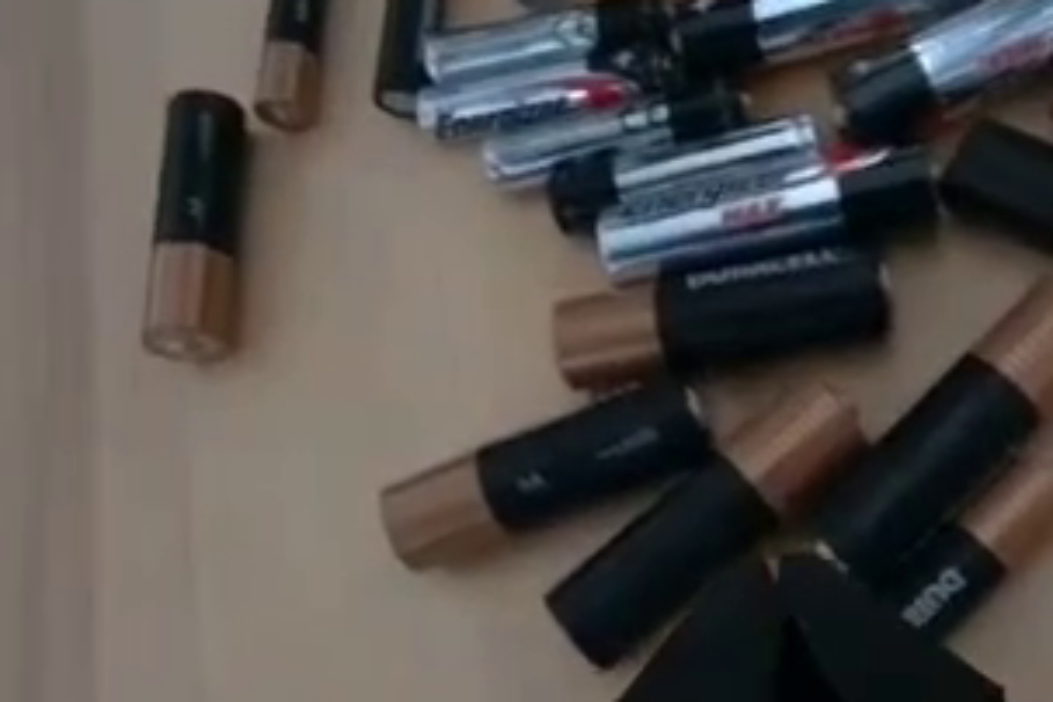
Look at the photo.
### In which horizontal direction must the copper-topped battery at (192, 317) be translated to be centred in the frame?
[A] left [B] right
B

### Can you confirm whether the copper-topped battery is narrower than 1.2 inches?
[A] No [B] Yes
B

